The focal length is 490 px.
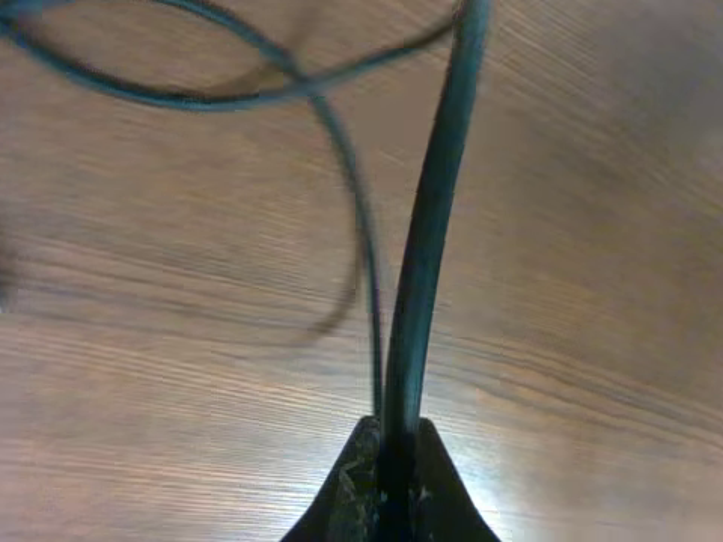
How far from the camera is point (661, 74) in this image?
31.0 cm

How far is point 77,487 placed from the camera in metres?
0.222

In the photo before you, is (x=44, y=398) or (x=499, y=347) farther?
(x=499, y=347)

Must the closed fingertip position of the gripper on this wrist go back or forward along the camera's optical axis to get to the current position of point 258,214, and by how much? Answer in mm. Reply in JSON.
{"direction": "forward", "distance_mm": 140}

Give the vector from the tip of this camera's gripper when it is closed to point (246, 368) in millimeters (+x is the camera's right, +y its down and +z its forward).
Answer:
(-62, 13, 145)

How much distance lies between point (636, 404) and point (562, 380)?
0.075 m

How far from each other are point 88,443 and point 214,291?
3.29 inches

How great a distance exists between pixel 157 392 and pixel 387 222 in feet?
0.445

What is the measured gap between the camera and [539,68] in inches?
10.94

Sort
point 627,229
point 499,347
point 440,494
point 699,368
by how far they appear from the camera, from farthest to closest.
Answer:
1. point 699,368
2. point 627,229
3. point 499,347
4. point 440,494

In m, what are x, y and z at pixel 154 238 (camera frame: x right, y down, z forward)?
(-0.090, -0.014, 0.222)

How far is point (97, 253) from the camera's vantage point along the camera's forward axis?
21.5cm

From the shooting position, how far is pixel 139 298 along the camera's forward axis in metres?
0.222

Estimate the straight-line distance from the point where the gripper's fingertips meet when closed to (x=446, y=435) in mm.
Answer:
201

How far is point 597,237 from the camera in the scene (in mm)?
305

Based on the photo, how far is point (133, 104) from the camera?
0.702ft

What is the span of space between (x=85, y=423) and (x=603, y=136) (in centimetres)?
32.2

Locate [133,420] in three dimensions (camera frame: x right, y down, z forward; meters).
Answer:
(-0.101, 0.067, 0.226)

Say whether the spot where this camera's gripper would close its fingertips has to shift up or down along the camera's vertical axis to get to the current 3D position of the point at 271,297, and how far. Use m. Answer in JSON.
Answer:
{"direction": "up", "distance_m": 0.021}

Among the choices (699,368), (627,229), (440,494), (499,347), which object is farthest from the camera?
(699,368)

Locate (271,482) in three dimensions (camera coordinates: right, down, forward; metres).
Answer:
(-0.045, 0.107, 0.250)

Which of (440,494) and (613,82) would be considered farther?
(613,82)

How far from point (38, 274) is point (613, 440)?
0.352 metres

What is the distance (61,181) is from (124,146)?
28 mm

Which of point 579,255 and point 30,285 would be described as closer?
point 30,285

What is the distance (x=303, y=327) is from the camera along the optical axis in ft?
0.811

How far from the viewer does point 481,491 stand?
29.4 cm
